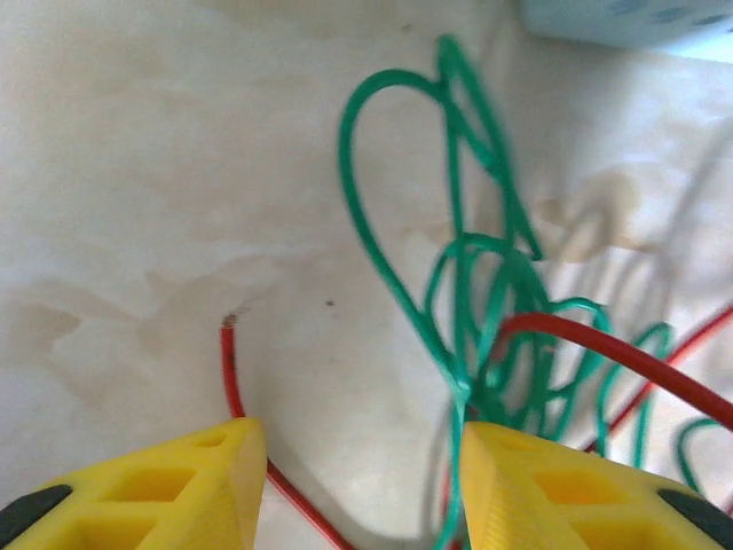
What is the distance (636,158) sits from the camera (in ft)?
0.468

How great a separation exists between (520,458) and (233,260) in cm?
7.3

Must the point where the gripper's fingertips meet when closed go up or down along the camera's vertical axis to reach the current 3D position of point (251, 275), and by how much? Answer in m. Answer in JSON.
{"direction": "up", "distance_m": 0.035}

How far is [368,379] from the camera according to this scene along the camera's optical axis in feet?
0.387

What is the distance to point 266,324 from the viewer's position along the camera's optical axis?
110mm

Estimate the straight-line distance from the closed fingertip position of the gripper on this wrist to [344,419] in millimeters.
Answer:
23

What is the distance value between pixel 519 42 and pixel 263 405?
0.121 m

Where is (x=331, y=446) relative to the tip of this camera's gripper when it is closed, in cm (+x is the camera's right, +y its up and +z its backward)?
(-0.8, -0.9, -2.2)

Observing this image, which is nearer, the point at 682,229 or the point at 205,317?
the point at 205,317

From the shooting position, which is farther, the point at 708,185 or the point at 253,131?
the point at 708,185

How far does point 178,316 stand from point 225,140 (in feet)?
0.139

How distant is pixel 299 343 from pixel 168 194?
46mm

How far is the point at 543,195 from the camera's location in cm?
13.2

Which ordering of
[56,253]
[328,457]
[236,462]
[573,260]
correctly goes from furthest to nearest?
[573,260]
[328,457]
[56,253]
[236,462]

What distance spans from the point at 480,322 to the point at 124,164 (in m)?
0.097

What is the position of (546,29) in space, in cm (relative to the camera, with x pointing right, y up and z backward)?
(5.2, 6.9, -12.3)

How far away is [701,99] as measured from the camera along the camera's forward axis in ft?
0.492

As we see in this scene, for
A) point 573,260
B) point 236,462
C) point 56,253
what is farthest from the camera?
point 573,260

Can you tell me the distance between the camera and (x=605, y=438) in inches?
5.59

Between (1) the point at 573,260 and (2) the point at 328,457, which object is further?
(1) the point at 573,260

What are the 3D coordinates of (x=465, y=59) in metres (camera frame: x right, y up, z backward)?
(0.029, 0.060, -0.122)

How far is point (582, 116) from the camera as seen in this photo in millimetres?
135

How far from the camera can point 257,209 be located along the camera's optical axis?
10.8 centimetres

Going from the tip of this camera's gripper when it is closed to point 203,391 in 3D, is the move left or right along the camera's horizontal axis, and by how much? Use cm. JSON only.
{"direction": "left", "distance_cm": 3.7}

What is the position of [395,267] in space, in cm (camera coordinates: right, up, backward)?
(1.0, 0.3, -11.9)

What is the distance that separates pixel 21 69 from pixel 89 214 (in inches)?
1.26

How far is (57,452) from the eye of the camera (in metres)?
0.097
